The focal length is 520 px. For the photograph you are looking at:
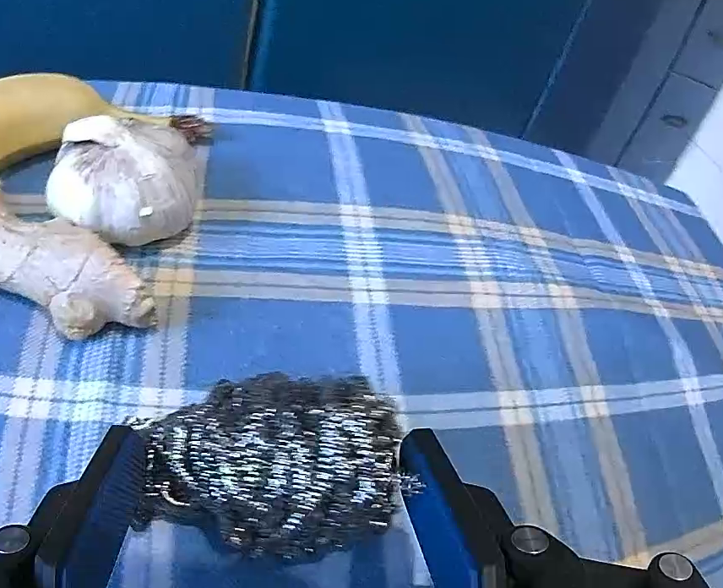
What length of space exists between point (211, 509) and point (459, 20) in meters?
0.577

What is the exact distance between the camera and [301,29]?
1.478ft

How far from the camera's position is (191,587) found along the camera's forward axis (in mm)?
107

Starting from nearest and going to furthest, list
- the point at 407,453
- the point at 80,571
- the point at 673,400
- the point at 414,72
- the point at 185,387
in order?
the point at 80,571 → the point at 407,453 → the point at 185,387 → the point at 673,400 → the point at 414,72

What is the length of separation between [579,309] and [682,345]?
6.9cm

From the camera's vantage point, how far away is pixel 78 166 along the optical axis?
148mm

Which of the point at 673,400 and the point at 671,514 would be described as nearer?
the point at 671,514

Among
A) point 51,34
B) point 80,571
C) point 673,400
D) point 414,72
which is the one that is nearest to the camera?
point 80,571

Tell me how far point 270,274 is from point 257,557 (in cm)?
9.5

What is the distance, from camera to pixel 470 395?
6.63 inches

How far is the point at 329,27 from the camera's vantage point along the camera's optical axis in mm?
463

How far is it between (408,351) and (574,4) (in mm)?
654

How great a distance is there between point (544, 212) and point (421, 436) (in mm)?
181

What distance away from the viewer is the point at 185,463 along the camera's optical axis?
10.5 centimetres

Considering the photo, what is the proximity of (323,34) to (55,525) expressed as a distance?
1.625 ft

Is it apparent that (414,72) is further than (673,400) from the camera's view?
Yes

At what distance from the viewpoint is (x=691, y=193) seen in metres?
1.214

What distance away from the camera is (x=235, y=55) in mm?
438

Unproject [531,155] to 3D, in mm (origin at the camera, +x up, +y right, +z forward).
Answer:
(82, 104, 295)

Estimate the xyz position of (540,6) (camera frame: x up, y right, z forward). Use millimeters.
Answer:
(363, 244, 569)

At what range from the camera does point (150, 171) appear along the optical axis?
6.01 inches

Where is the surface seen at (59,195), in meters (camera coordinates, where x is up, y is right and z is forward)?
(0.033, -0.098, 0.148)
